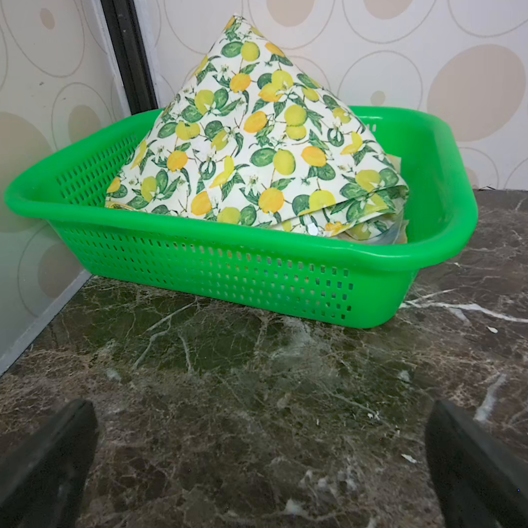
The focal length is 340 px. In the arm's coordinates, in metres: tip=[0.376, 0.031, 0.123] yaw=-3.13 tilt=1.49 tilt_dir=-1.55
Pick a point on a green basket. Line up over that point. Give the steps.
Green basket: pixel (305, 276)
Where the gripper would land: below the image
Offset right in the image ~ 0.028 m
Offset up in the image ~ 0.122 m
Image right, in the arm's axes = (cos(yaw), sin(yaw)) = (cos(-3.13), sin(-3.13)) = (-1.000, -0.012)
Image up, in the arm's axes = (-sin(yaw), cos(yaw)) = (0.012, -1.000)
Move = offset right * image right + offset up * image up = 0.028 * (-1.000, -0.012) + 0.122 * (0.012, -1.000) = (-0.027, -0.122) m
New position = tip + move = (0.376, 0.031) + (-0.027, -0.122) = (0.349, -0.091) m
Length of the move = sqrt((-0.027)**2 + (-0.122)**2) = 0.125 m
Already lined up (within 0.02 m)? 0.125 >= 0.02, so no
